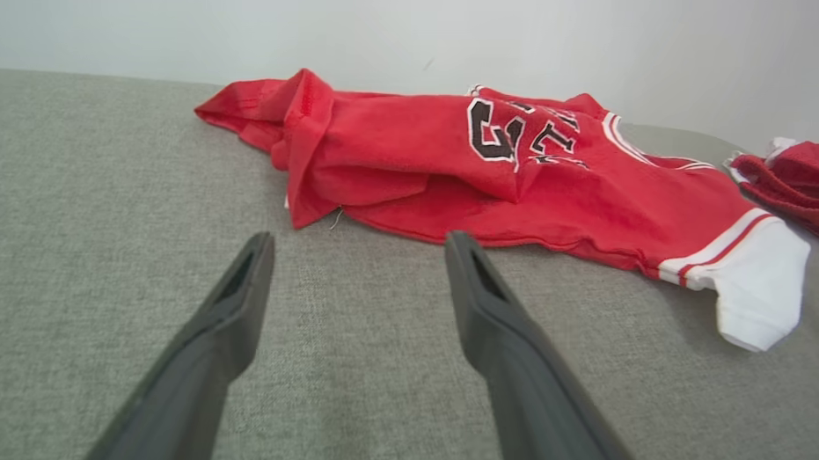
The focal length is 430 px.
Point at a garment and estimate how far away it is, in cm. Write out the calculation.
Location: (516, 170)
Edges: (211, 99), (804, 259)
Span in pixels = sqrt((804 - 211)**2 + (259 - 99)**2) = 614 px
True span ~ 37.1 cm
Depth = focal length * true span / span in pixels = 430 * 37.1 / 614 = 26.0 cm
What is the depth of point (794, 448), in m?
0.18
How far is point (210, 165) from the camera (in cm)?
25.5
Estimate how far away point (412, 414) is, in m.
0.16
